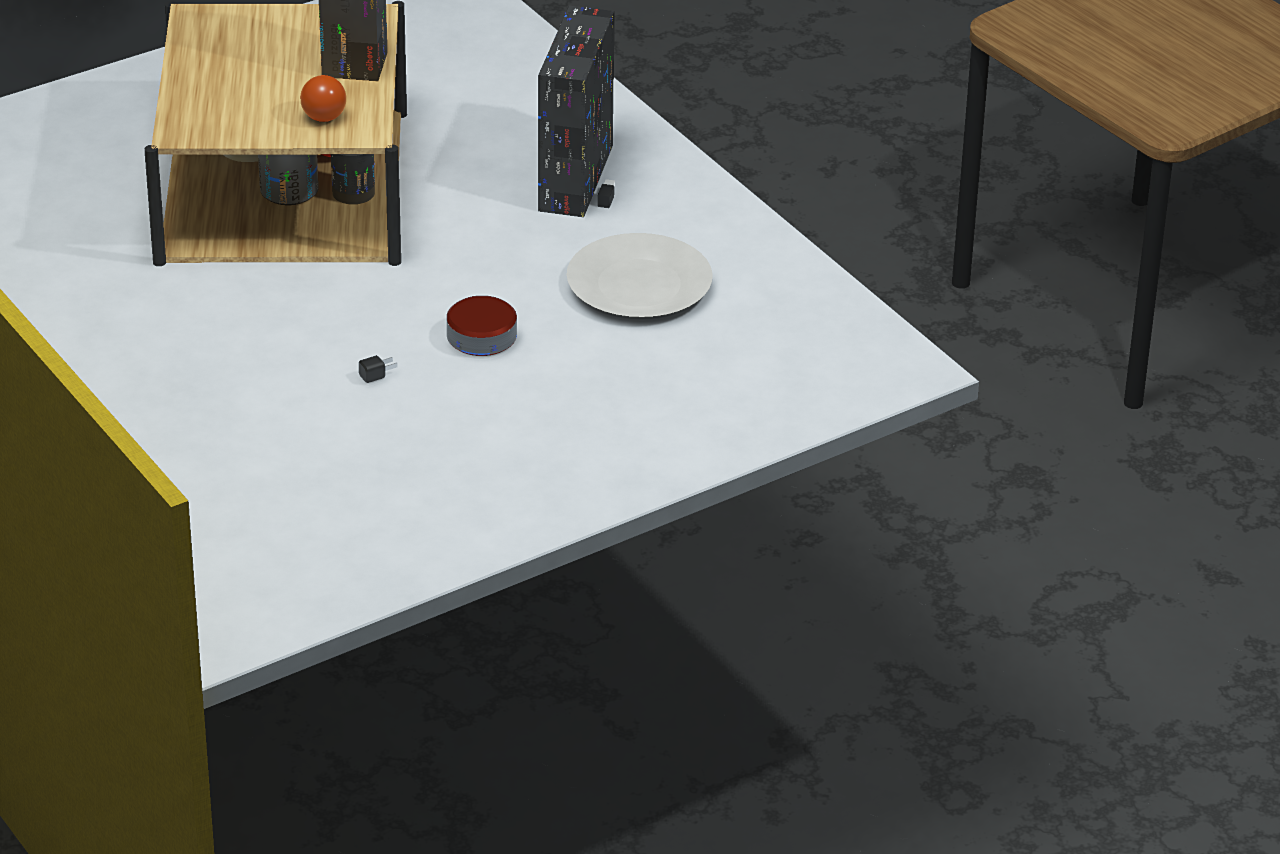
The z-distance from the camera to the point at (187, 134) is 455 cm.
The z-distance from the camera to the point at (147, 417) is 437 cm.
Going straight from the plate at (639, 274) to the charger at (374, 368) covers 39 cm.
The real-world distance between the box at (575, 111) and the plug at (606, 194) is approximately 15 cm.
